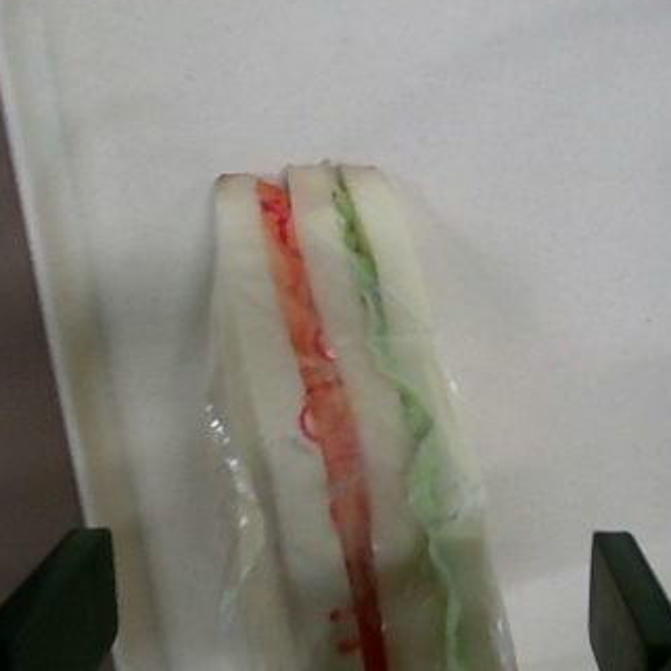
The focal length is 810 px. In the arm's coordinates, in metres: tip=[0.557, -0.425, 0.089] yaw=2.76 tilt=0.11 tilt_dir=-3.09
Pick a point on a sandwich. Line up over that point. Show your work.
Sandwich: at (354, 471)
Going straight down, the gripper lands at: (359, 542)
Offset right in the picture: about 0.000 m
Offset up in the picture: about 0.011 m
Picture right, in the arm's axes = (cos(yaw), sin(yaw)) = (cos(2.76), sin(2.76)) = (-0.928, 0.372)
Picture up, in the arm's axes = (-sin(yaw), cos(yaw)) = (-0.372, -0.928)
Move = offset right * picture right + offset up * picture up = 0.000 * (-0.928, 0.372) + 0.011 * (-0.372, -0.928) = (-0.004, -0.010) m
Target = tip + move = (0.557, -0.425) + (-0.004, -0.010) = (0.553, -0.435) m
Distance to move = sqrt((-0.004)^2 + (-0.010)^2) = 0.011 m
Lined up before moving (within 0.02 m)? 0.011 < 0.02, so yes
